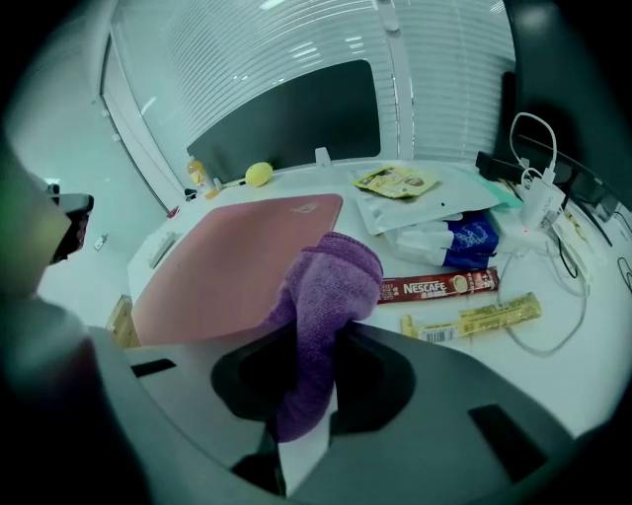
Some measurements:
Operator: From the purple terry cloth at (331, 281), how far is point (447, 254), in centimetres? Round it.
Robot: Just about 12 cm.
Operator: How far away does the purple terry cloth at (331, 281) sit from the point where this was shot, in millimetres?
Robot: It's roughly 91 mm from the lens.
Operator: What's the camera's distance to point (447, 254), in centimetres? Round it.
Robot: Somewhere near 11 cm.
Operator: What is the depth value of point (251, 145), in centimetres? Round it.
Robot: About 41 cm from the camera.
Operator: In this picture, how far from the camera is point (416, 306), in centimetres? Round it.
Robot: Point (416, 306) sits about 11 cm away.
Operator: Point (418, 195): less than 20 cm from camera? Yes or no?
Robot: Yes
